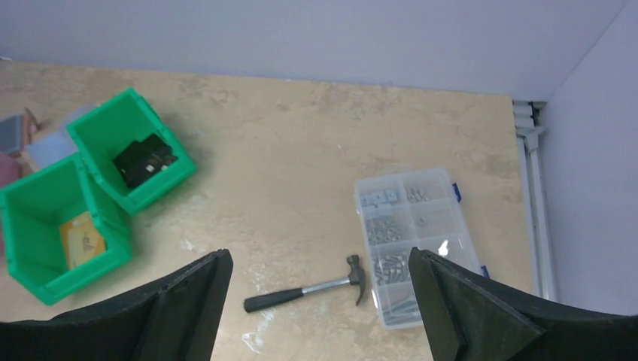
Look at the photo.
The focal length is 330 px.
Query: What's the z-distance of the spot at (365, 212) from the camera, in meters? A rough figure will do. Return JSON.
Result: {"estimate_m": 0.46}
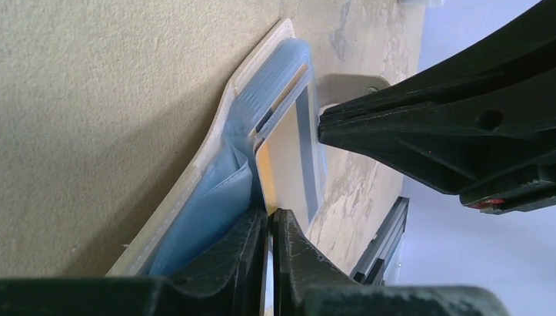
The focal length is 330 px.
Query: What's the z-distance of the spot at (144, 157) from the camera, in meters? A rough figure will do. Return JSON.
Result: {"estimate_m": 0.11}
